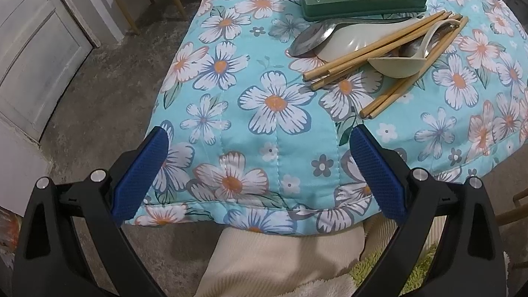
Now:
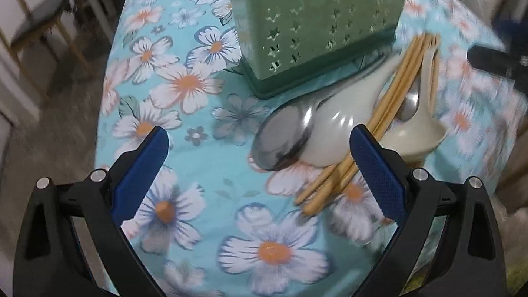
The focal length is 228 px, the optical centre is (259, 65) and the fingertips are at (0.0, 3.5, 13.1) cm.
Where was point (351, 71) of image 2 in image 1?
[377, 18]
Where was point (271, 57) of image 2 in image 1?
out of view
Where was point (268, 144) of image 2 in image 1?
[299, 43]
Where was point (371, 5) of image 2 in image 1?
out of view
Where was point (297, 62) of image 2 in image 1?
out of view
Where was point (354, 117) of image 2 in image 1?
[363, 40]
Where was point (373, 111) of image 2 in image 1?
[378, 39]
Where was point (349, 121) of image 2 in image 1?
[358, 41]
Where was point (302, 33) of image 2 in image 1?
out of view
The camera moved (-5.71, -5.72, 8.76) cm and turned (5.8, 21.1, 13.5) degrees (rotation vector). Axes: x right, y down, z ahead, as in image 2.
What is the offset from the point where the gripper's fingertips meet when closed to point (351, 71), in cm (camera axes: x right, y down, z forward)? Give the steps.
In image 1: (377, 18)
Lens distortion: too large to triangulate
Estimated depth ≈ 20.5 cm
Right of the camera ≈ 8.8 cm
Down from the camera ≈ 0.6 cm
Offset = (right, down, depth) - fingertips = (8.8, 0.6, 20.5) - (0.0, 3.5, 13.1) = (8.8, -2.9, 7.4) cm
Would closing now pinch that exact spot? no
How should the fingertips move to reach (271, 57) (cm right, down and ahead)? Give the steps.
In image 1: out of view, so can't triangulate
Estimated depth ≈ 17.1 cm
Right of the camera = (x - centre x) · depth / focal length = (271 - 259) · 17.1 / 228 = 0.9 cm
Down from the camera = (y - centre y) · depth / focal length = (57 - 65) · 17.1 / 228 = -0.6 cm
Offset = (right, down, depth) - fingertips = (0.9, -0.6, 17.1) - (0.0, 3.5, 13.1) = (0.9, -4.1, 4.0) cm
Would closing now pinch that exact spot? no
